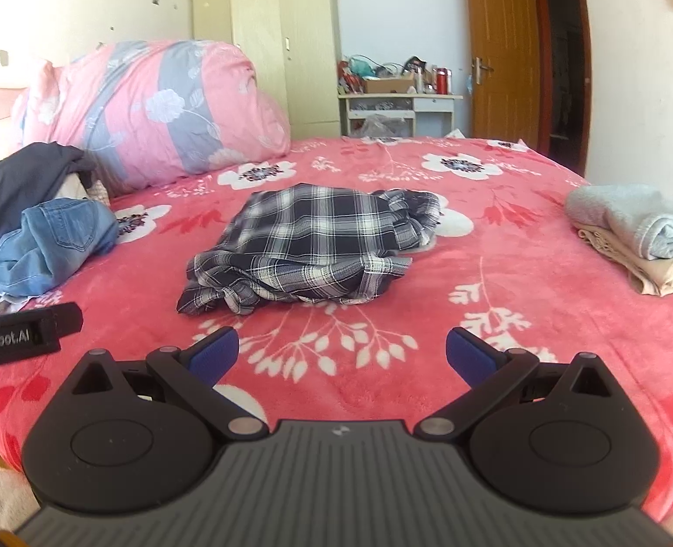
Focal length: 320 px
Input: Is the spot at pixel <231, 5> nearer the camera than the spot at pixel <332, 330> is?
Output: no
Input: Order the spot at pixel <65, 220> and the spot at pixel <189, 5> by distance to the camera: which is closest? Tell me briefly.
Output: Closer: the spot at pixel <65, 220>
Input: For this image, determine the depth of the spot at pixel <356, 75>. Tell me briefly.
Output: About 2.03 m.
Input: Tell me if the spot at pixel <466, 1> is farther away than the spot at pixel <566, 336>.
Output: yes
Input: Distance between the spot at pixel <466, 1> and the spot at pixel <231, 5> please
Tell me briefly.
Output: ~1.79 m
